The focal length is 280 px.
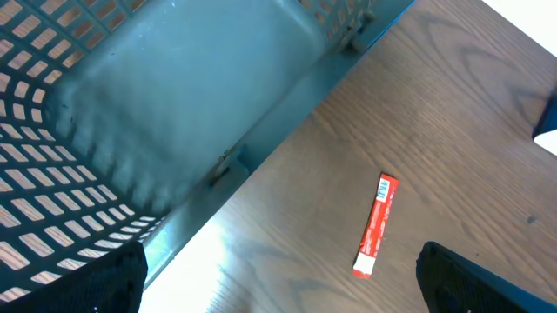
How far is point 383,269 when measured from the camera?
0.426m

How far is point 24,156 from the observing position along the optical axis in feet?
1.008

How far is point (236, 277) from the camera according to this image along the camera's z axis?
406 millimetres

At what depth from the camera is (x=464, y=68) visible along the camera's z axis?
18.40 inches

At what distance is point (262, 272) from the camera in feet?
1.344

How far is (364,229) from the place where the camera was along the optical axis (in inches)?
16.87

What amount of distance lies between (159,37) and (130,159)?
0.603 ft

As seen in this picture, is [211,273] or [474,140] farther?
[474,140]

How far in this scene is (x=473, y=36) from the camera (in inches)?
18.66

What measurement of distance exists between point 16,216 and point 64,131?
0.620ft

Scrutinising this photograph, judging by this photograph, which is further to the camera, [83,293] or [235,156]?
[235,156]

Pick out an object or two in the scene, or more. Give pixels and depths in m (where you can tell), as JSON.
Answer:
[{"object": "grey plastic mesh basket", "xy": [52, 200]}, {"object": "thin red stick sachet", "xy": [376, 224], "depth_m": 0.428}]

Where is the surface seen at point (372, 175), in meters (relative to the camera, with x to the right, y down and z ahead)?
(0.143, 0.028, 0.437)

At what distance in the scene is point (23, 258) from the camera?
0.219 m

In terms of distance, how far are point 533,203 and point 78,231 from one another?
2.103 ft

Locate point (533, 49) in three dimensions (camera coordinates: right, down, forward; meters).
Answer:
(0.436, -0.185, 0.482)

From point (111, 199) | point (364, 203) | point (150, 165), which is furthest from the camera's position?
point (364, 203)

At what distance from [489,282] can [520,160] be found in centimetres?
52.9
